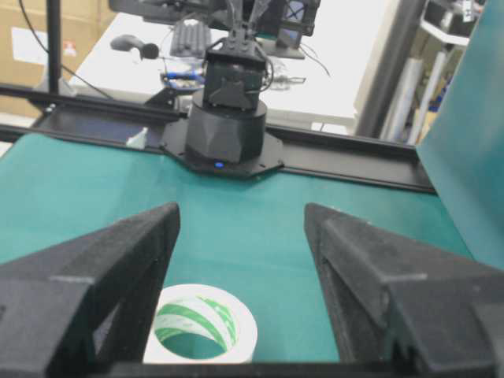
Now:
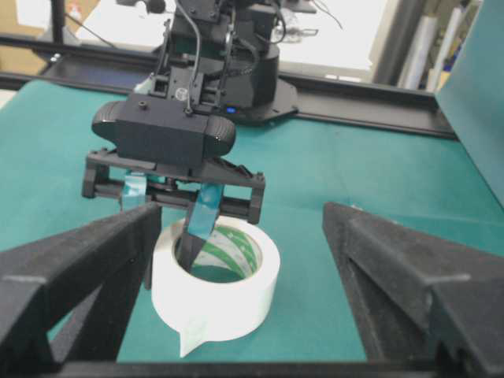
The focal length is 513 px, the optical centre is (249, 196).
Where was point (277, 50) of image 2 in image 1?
[265, 108]
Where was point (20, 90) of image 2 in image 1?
[16, 144]
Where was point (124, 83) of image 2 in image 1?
[118, 136]
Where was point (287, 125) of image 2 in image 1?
[273, 180]
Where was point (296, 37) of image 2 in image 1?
[284, 85]
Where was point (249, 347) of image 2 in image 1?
out of view
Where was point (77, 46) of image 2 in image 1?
[72, 96]
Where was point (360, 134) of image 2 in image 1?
[343, 189]
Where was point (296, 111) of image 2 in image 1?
[282, 165]
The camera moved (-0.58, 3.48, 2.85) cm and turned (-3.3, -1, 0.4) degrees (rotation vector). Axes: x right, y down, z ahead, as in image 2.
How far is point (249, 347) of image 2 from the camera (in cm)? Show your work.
Match in image 1: out of view, so can't triangulate
Estimated depth: about 42.3 cm
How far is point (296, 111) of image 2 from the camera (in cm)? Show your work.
Match in image 1: (282, 165)
Lens distortion: small
With the camera's turn undone = (282, 165) rotated by (3.3, 1, -0.4) degrees = (291, 135)
Shift in y = 135 - 111 = 24 px
Pixels from centre = 135 - 196 = -61 px
Depth = (focal length * move down - pixels from centre * move ahead) / shift = (513 * 3.48 - (-61) * 2.85) / 24 = (1785.24 - (-173.85)) / 24 = 1959.09 / 24 = 81.6 cm
